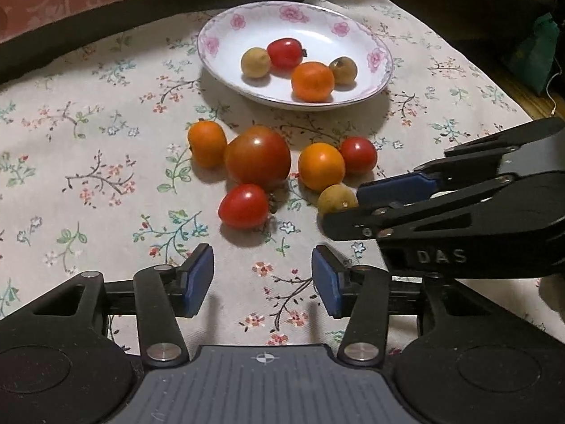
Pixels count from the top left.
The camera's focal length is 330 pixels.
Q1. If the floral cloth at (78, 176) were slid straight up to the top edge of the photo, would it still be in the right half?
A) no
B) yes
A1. A

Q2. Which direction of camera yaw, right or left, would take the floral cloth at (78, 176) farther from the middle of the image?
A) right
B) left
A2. A

